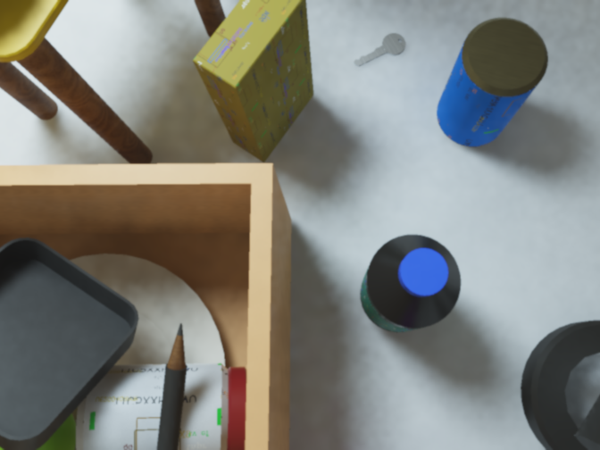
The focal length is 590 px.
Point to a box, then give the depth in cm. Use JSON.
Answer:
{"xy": [259, 71], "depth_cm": 42.0}

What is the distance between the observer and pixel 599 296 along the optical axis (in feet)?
1.701

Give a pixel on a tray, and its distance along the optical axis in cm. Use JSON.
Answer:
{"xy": [22, 343], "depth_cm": 42.2}

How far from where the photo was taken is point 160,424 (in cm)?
40.9

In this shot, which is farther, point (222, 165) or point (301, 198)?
point (301, 198)

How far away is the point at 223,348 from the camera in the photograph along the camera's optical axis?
526 millimetres

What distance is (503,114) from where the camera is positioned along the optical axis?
47.4cm

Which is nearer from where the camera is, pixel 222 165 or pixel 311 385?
pixel 222 165

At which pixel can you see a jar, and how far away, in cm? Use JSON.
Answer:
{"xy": [138, 404], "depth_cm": 41.8}

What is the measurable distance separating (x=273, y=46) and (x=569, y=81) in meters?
0.316

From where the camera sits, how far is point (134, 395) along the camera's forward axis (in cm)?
42.1

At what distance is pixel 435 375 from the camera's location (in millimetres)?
513

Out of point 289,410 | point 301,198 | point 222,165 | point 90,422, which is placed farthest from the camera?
point 301,198

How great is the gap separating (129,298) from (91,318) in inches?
3.31

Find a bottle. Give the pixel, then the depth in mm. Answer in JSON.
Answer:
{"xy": [410, 284], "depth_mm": 368}

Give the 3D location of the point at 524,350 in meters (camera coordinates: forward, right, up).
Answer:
(0.513, 0.199, -0.111)

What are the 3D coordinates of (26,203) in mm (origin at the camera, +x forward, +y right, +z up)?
(439, -200, 16)

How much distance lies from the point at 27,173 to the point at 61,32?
27.2 centimetres

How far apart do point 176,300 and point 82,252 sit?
0.105m

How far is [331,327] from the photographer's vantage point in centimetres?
52.7

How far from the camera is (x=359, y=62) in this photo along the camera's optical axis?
57.5 cm
